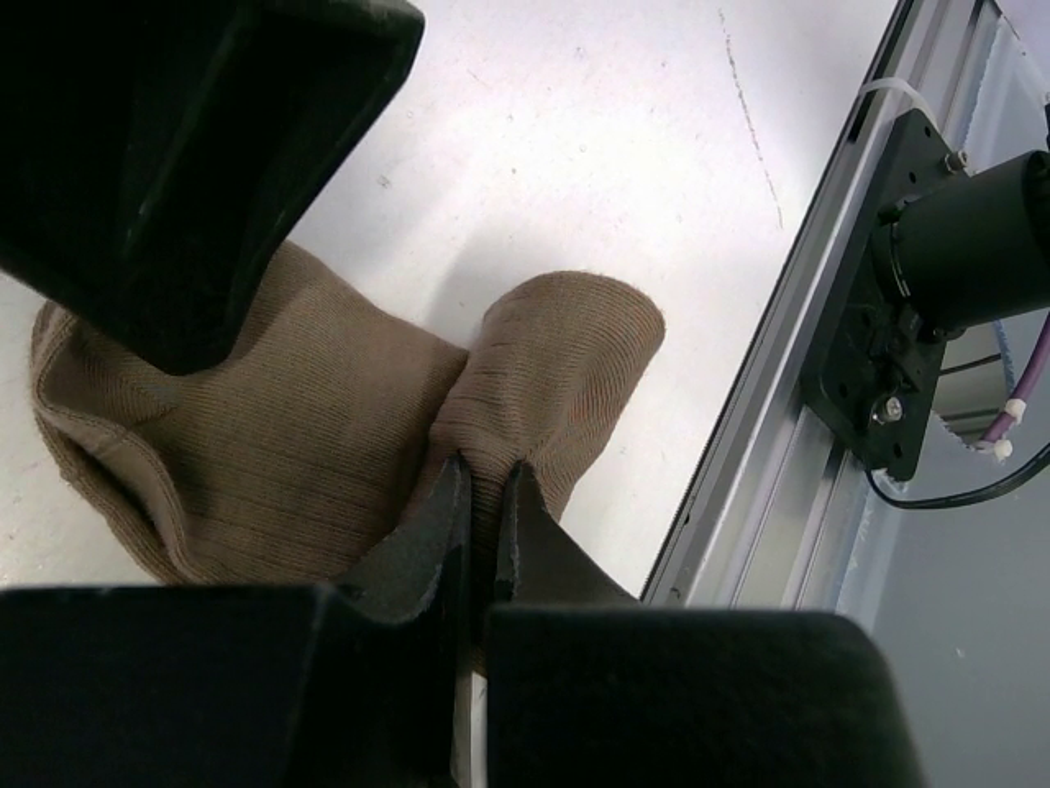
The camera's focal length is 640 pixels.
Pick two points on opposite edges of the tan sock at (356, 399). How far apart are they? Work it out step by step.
True size ≈ 12.9 cm
Edge pixels: (62, 473), (663, 322)
Size in the image = √((663 − 62)² + (473 − 322)²) = 620 px
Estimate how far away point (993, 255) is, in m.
0.249
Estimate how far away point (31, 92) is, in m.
0.071
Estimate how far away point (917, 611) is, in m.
0.265
